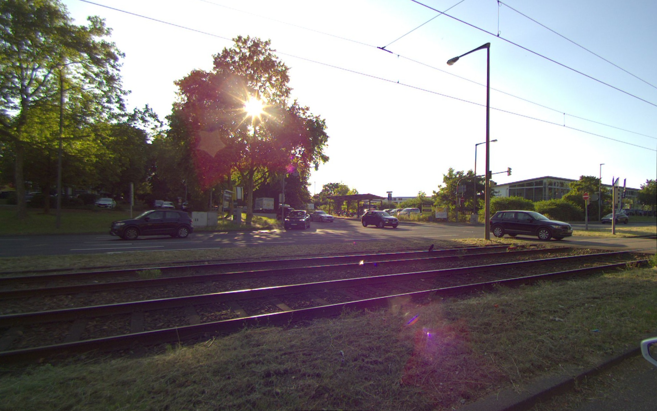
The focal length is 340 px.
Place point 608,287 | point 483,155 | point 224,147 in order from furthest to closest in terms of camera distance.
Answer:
point 224,147
point 483,155
point 608,287

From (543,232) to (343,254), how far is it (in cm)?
1392

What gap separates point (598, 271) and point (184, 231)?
1854 centimetres

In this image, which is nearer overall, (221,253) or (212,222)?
(221,253)

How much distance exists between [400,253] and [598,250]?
25.0ft

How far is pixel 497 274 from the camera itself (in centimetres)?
835

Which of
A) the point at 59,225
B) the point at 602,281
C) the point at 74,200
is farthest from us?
the point at 74,200

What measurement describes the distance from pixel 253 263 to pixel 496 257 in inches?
307

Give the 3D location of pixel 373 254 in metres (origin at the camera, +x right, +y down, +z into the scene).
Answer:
(1.44, 1.52, 11.48)

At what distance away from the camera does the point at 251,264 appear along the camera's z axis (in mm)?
9322

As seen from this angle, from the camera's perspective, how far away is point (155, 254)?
9.44 metres

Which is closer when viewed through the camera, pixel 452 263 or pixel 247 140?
pixel 452 263

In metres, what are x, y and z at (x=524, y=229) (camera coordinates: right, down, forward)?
(11.32, 1.19, 19.72)

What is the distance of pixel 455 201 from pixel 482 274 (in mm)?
43567

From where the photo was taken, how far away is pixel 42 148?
3071 centimetres

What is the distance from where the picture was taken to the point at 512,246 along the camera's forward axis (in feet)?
49.0

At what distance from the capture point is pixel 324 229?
2480cm

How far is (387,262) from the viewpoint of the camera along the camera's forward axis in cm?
985

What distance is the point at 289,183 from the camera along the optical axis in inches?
2951

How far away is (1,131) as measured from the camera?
2360 centimetres

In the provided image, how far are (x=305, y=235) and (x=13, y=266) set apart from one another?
44.1 ft

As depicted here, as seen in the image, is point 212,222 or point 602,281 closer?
point 602,281

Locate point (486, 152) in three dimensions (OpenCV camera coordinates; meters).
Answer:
(8.04, -2.74, 17.48)
